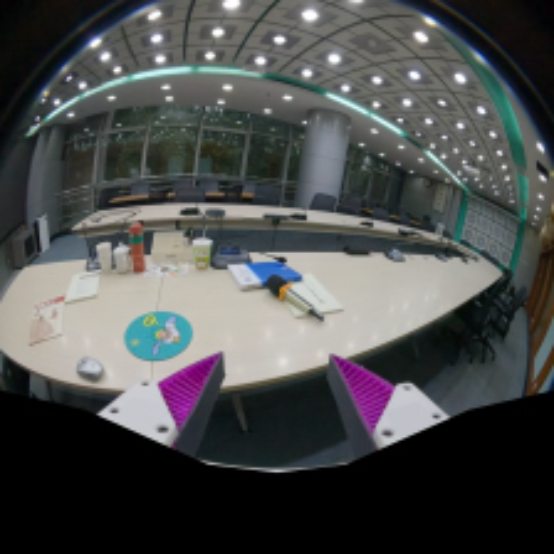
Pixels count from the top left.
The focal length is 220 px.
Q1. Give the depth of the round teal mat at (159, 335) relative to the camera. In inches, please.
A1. 21.8 inches

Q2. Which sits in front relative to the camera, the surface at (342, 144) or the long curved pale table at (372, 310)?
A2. The long curved pale table at (372, 310)

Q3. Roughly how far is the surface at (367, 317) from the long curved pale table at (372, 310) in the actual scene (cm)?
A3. 7.9 centimeters

